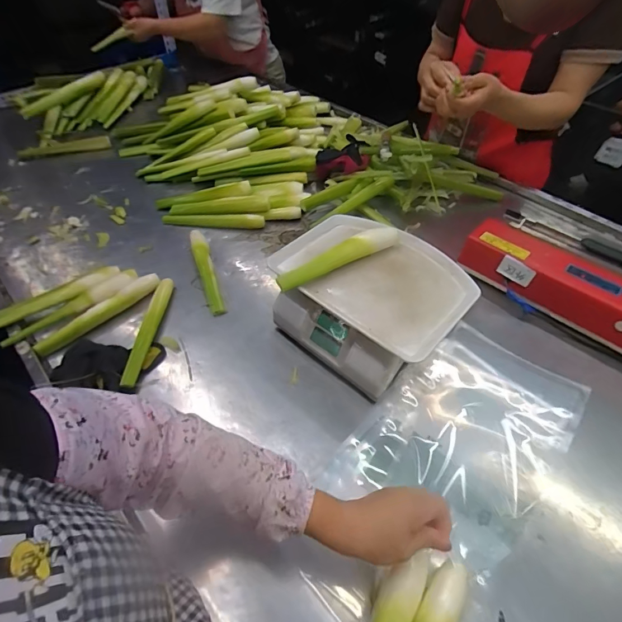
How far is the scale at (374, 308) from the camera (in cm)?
65.3
